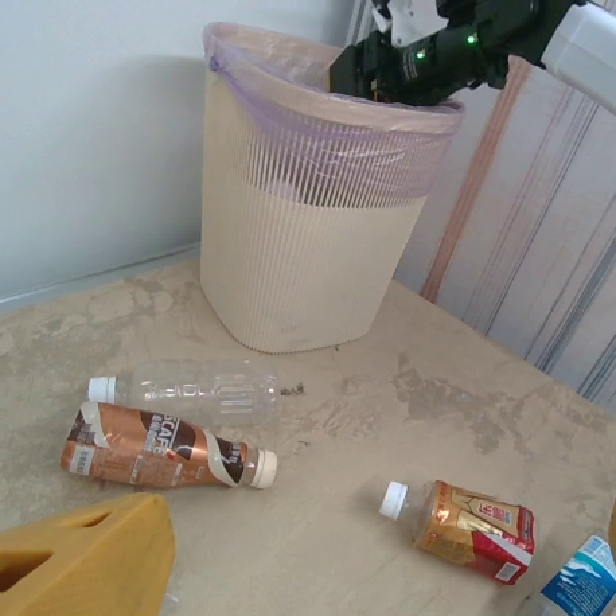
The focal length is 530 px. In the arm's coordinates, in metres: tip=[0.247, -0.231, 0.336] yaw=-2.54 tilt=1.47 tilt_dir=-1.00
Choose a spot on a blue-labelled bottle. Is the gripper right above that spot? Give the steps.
Blue-labelled bottle: at (569, 592)
Spot straight below the gripper: below the image
Error right in the image ≈ 0.220 m
Error up in the image ≈ 0.167 m
Image right, in the arm's axes = (cos(yaw), sin(yaw)) = (cos(-2.54), sin(-2.54)) = (-0.824, -0.566)
Image up, in the arm's axes = (-sin(yaw), cos(yaw)) = (0.566, -0.824)
Move = error right × image right + error up × image up = 0.220 × (-0.824, -0.566) + 0.167 × (0.566, -0.824) = (-0.087, -0.262) m
Goal = tip + move = (0.247, -0.231) + (-0.087, -0.262) = (0.160, -0.493) m
Length of the move = √((-0.087)² + (-0.262)²) = 0.276 m
Lined up (within 0.02 m)? 0.276 ≥ 0.02, so no
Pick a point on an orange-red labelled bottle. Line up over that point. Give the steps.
Orange-red labelled bottle: at (472, 525)
Spot straight below the gripper: below the image
Error right in the image ≈ 0.148 m
Error up in the image ≈ 0.214 m
Image right, in the arm's axes = (cos(yaw), sin(yaw)) = (cos(-2.54), sin(-2.54)) = (-0.824, -0.566)
Image up, in the arm's axes = (-sin(yaw), cos(yaw)) = (0.566, -0.824)
Move = error right × image right + error up × image up = 0.148 × (-0.824, -0.566) + 0.214 × (0.566, -0.824) = (-0.001, -0.260) m
Goal = tip + move = (0.247, -0.231) + (-0.001, -0.260) = (0.246, -0.491) m
Length of the move = √((-0.001)² + (-0.260)²) = 0.260 m
Lined up to begin with (within 0.02 m)? 0.260 ≥ 0.02, so no
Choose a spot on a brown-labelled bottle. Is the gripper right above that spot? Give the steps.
Brown-labelled bottle: at (159, 448)
Spot straight below the gripper: below the image
Error right in the image ≈ -0.110 m
Error up in the image ≈ 0.230 m
Image right, in the arm's axes = (cos(yaw), sin(yaw)) = (cos(-2.54), sin(-2.54)) = (-0.824, -0.566)
Image up, in the arm's axes = (-sin(yaw), cos(yaw)) = (0.566, -0.824)
Move = error right × image right + error up × image up = -0.110 × (-0.824, -0.566) + 0.230 × (0.566, -0.824) = (0.221, -0.127) m
Goal = tip + move = (0.247, -0.231) + (0.221, -0.127) = (0.468, -0.358) m
Length of the move = √(0.221² + (-0.127)²) = 0.255 m
Lined up (within 0.02 m)? 0.255 ≥ 0.02, so no
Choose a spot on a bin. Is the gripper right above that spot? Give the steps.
Bin: at (310, 229)
Spot straight below the gripper: below the image
Error right in the image ≈ -0.040 m
Error up in the image ≈ 0.423 m
Image right, in the arm's axes = (cos(yaw), sin(yaw)) = (cos(-2.54), sin(-2.54)) = (-0.824, -0.566)
Image up, in the arm's axes = (-sin(yaw), cos(yaw)) = (0.566, -0.824)
Move = error right × image right + error up × image up = -0.040 × (-0.824, -0.566) + 0.423 × (0.566, -0.824) = (0.272, -0.326) m
Goal = tip + move = (0.247, -0.231) + (0.272, -0.326) = (0.519, -0.557) m
Length of the move = √(0.272² + (-0.326)²) = 0.425 m
Lined up (within 0.02 m)? 0.425 ≥ 0.02, so no
